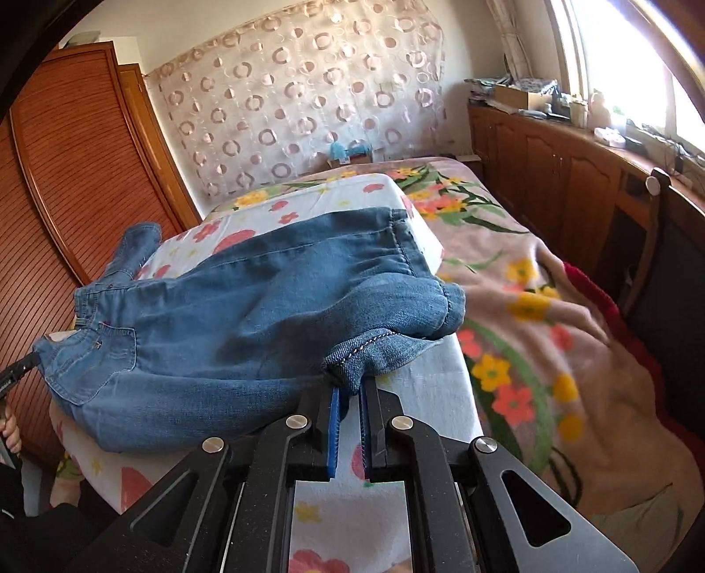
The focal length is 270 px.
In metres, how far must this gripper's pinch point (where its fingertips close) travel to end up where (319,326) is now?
0.036

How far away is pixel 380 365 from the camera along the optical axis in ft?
0.370

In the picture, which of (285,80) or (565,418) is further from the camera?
(285,80)

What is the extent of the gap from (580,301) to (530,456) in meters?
0.331

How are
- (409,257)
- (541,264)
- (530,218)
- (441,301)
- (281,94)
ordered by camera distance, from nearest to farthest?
(441,301) < (409,257) < (541,264) < (530,218) < (281,94)

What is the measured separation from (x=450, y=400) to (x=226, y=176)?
89.29 inches

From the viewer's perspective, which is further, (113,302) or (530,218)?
(530,218)

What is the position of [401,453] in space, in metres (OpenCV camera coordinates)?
(0.014, 0.042, 0.068)

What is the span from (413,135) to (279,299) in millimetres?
1914

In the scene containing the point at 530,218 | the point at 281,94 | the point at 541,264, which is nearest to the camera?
the point at 541,264

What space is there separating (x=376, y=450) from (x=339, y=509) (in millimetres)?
78

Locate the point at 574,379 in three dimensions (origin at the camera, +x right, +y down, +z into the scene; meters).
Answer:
(0.347, 0.118, 0.309)

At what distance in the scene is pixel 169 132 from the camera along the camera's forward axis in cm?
152.4

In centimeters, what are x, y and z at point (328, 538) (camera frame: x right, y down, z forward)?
(-1.1, 11.8, 10.1)

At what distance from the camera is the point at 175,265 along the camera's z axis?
14.57 inches

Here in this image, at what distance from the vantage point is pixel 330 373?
0.101m

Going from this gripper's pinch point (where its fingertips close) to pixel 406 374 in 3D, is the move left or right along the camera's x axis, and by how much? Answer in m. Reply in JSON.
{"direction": "right", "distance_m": 0.032}

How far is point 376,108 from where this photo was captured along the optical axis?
1.534 metres

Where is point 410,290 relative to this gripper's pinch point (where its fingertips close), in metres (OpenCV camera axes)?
(0.031, -0.043, 0.016)

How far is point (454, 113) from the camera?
1491 mm

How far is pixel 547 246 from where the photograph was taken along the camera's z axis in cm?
106.8

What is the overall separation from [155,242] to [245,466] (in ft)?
1.884

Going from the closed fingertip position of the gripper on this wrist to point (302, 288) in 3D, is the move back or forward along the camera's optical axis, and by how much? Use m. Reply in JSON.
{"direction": "forward", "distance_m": 0.079}

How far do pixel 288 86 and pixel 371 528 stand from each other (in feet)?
6.927

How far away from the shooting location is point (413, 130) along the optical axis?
1610 mm

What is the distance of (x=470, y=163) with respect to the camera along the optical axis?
62.27 inches

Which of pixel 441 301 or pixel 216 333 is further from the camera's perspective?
pixel 216 333
